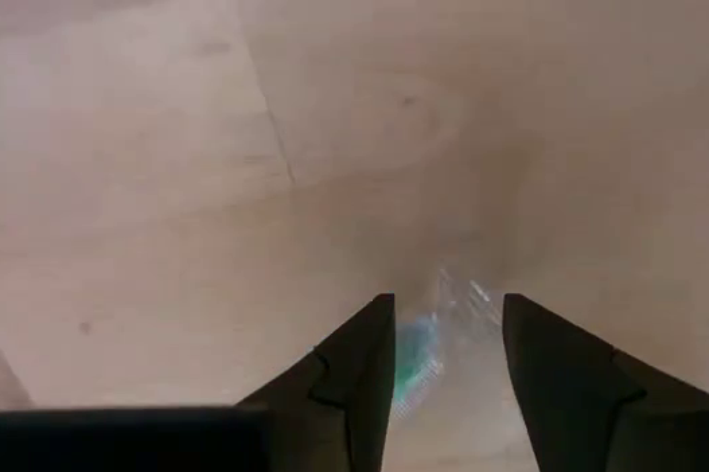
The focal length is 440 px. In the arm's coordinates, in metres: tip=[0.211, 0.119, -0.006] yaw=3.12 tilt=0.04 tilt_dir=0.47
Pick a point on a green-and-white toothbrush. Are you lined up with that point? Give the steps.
Green-and-white toothbrush: pixel (429, 340)
Spot straight below the gripper: (453, 291)
Error right in the picture: about -0.007 m
Error up in the picture: about -0.016 m
Picture right, in the arm's axes = (cos(yaw), sin(yaw)) = (cos(3.12), sin(3.12)) = (-1.000, 0.022)
Picture up, in the arm's axes = (-sin(yaw), cos(yaw)) = (-0.022, -1.000)
Move = error right * picture right + error up * picture up = -0.007 * (-1.000, 0.022) + (-0.016) * (-0.022, -1.000) = (0.007, 0.016) m
New position = tip + move = (0.211, 0.119) + (0.007, 0.016) = (0.218, 0.135) m
Distance to move = sqrt(0.007^2 + 0.016^2) = 0.017 m
Lined up (within 0.02 m)? 0.017 < 0.02, so yes
